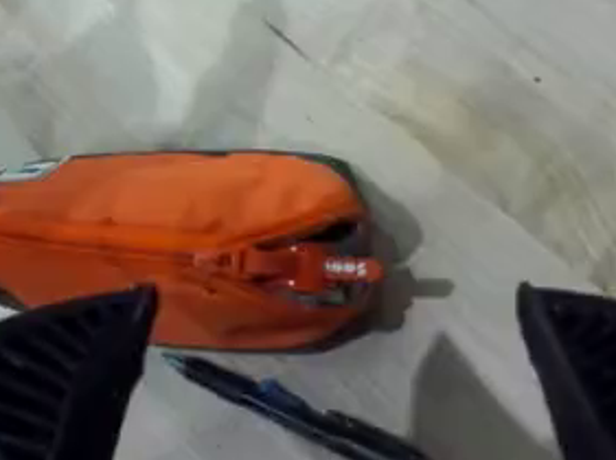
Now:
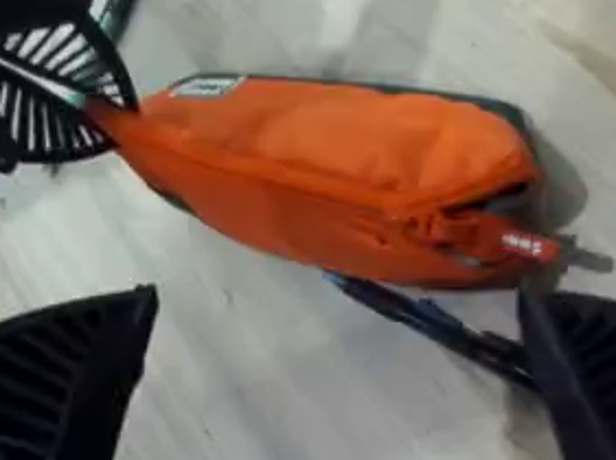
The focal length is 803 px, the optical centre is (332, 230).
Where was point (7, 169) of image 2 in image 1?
out of view
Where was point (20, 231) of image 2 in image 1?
out of view
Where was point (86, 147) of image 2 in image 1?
out of view
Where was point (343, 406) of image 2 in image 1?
out of view
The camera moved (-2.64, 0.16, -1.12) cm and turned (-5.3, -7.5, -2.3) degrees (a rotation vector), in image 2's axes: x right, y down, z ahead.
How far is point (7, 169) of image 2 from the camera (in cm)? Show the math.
Same point in image 1: out of view, so can't triangulate
Depth by eye ≈ 35.2 cm
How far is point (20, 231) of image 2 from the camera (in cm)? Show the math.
Same point in image 1: out of view, so can't triangulate
Depth by eye ≈ 55.6 cm
